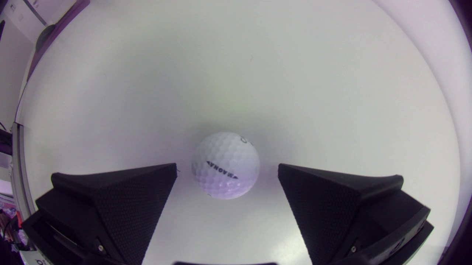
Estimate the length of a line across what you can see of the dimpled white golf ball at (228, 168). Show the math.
Actual size ≈ 4.3 cm
Edges: (201, 141), (249, 189)
Size in the image = √((249 − 201)² + (189 − 141)²) = 68 px
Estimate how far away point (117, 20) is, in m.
0.195
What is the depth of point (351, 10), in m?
0.180
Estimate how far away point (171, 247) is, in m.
0.110
